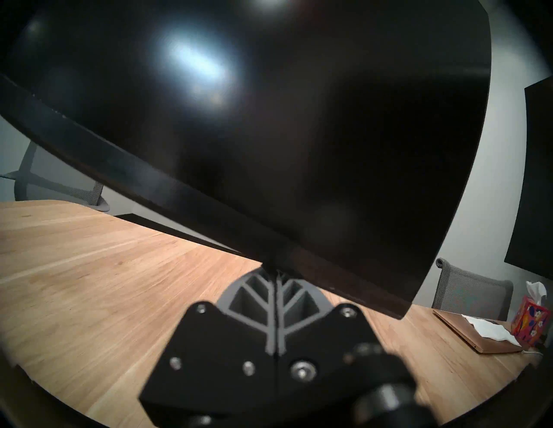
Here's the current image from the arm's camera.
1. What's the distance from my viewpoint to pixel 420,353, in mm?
301 millimetres
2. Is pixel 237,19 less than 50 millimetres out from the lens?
no
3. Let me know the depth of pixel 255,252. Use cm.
9.6 centimetres
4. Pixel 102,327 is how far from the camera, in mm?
183 millimetres
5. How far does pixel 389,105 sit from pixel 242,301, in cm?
11.6 centimetres
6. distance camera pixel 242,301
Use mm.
92 millimetres
